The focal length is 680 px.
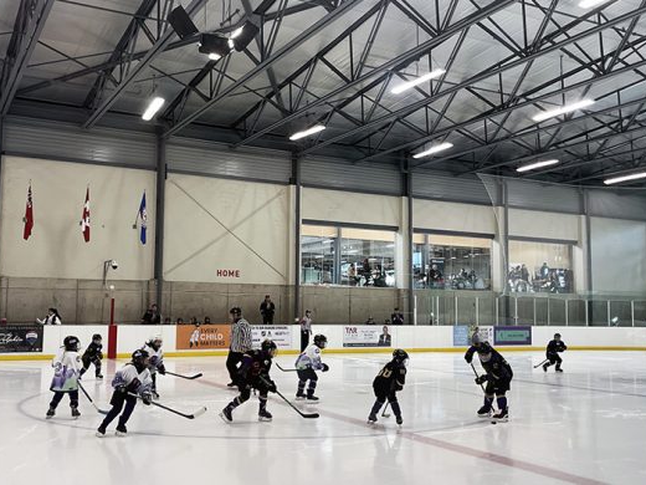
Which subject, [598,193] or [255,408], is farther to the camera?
[598,193]

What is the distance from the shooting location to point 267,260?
91.8ft

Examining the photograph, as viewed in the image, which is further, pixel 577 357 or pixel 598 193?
pixel 598 193

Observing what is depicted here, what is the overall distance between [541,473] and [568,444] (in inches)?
68.5

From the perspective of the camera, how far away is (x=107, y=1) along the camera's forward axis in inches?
673

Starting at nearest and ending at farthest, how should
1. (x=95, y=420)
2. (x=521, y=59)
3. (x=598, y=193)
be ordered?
(x=95, y=420)
(x=521, y=59)
(x=598, y=193)

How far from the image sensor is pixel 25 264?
2342 cm

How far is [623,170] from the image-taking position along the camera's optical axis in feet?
111

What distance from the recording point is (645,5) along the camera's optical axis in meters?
14.9

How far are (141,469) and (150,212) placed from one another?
66.3 ft

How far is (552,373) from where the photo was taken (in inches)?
706

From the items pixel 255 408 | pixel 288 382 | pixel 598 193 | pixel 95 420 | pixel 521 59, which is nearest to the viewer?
pixel 95 420

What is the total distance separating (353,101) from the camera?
81.9ft

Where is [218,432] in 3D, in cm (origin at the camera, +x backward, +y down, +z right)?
(-851, 237, -131)

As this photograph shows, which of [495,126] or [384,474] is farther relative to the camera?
[495,126]

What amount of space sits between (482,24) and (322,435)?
13634 mm

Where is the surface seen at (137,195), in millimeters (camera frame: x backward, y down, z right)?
(-25615, -1758, -7019)

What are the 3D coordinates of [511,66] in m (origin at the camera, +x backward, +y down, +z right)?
(-17.66, -4.49, 4.80)

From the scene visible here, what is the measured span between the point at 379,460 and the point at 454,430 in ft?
7.59

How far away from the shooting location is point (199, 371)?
17058 millimetres

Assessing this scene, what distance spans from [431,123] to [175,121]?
10.2 m

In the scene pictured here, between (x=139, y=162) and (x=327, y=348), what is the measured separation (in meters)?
9.94

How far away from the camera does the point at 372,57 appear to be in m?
20.9
